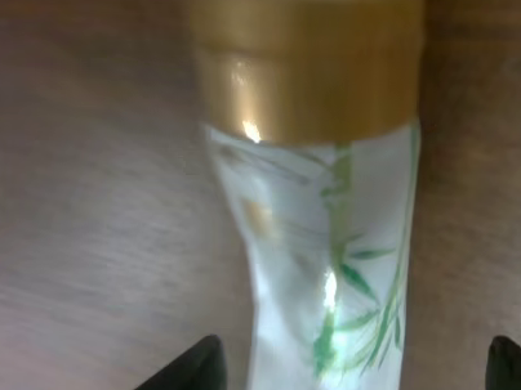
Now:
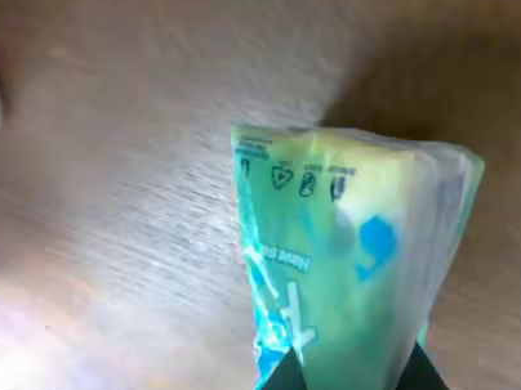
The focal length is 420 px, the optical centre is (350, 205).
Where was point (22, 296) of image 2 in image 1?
out of view
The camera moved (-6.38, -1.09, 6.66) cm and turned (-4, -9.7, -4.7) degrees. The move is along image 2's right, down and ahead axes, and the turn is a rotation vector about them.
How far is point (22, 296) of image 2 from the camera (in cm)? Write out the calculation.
Same point in image 1: out of view, so can't triangulate
Estimated depth ~ 29.1 cm
